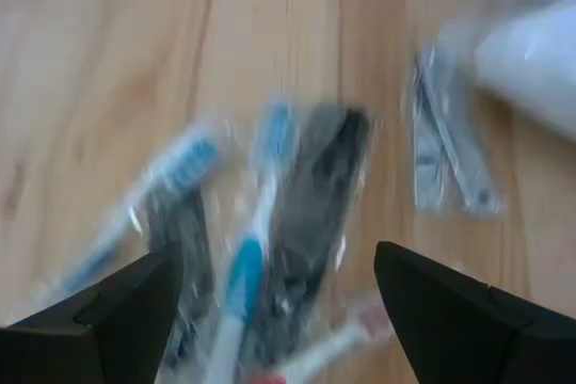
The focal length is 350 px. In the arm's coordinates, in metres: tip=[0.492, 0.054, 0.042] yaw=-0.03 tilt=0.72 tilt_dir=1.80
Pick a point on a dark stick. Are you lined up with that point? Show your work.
Dark stick: pixel (321, 182)
Going straight down, the gripper lands at: (299, 272)
Error right in the image ≈ 0.012 m
Error up in the image ≈ 0.041 m
Image right, in the arm's axes = (cos(yaw), sin(yaw)) = (cos(-0.03), sin(-0.03)) = (1.000, -0.030)
Image up, in the arm's axes = (-sin(yaw), cos(yaw)) = (0.030, 1.000)
Move = error right × image right + error up × image up = 0.012 × (1.000, -0.030) + 0.041 × (0.030, 1.000) = (0.013, 0.041) m
Target = tip + move = (0.492, 0.054) + (0.013, 0.041) = (0.505, 0.095) m
Length of the move = √(0.013² + 0.041²) = 0.043 m
Lined up (within 0.02 m)? 0.043 ≥ 0.02, so no
